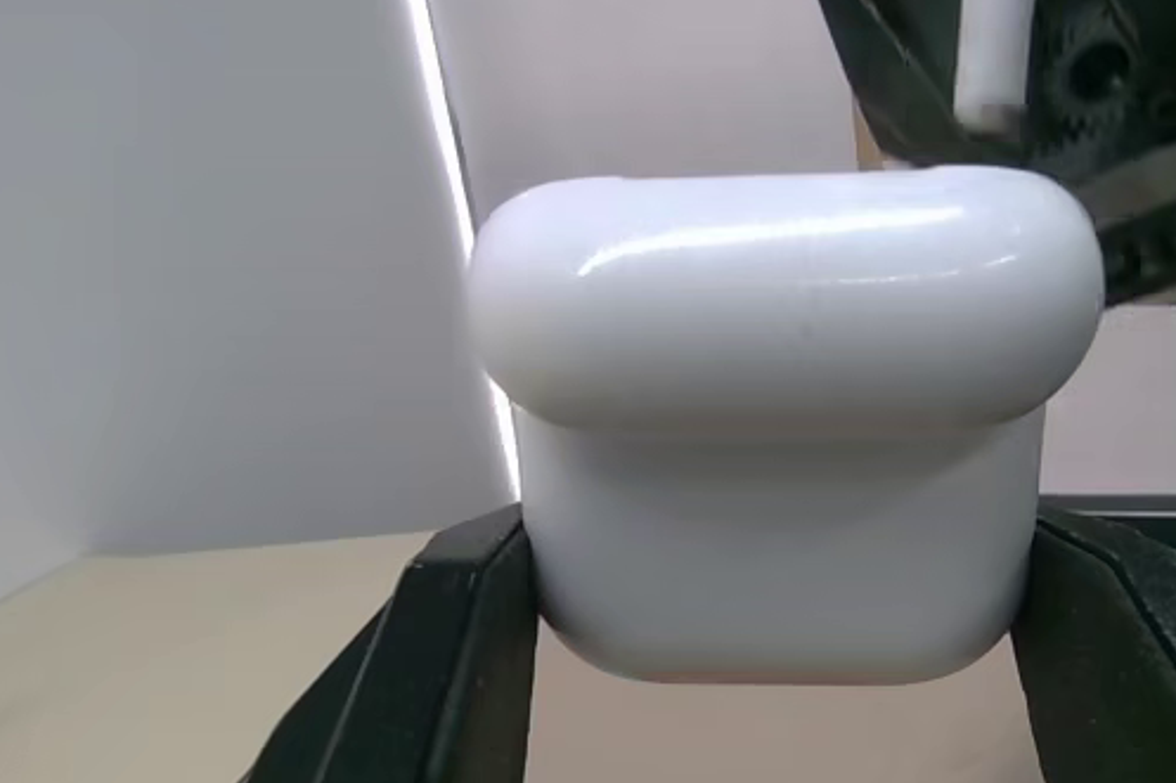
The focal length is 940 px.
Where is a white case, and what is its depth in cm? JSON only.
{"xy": [784, 424], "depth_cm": 7.5}
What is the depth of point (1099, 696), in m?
0.074
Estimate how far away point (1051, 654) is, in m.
0.084
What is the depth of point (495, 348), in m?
0.073
